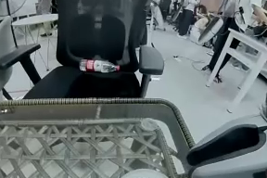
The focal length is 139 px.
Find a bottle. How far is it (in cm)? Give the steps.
Pixel: (101, 67)
Opposite edges: (79, 66), (119, 66)
Apparent size = 119 - 79 = 40 px
True size ~ 23.1 cm
Distance from the camera = focal length * true size / apparent size = 139 * 23.1 / 40 = 80.3 cm
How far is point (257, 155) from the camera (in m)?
0.108
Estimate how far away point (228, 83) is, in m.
2.000
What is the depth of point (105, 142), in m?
0.237
